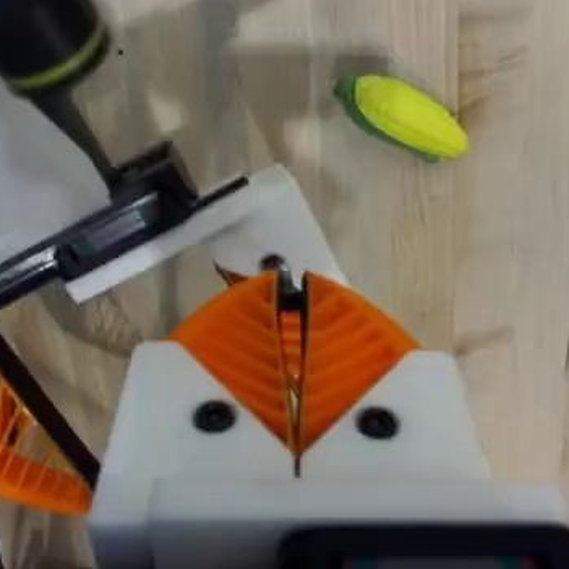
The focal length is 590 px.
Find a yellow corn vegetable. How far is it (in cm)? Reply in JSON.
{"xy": [394, 112], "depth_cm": 35.1}
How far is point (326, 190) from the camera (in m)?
0.393
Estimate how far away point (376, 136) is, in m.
0.382
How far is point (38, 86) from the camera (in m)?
0.091
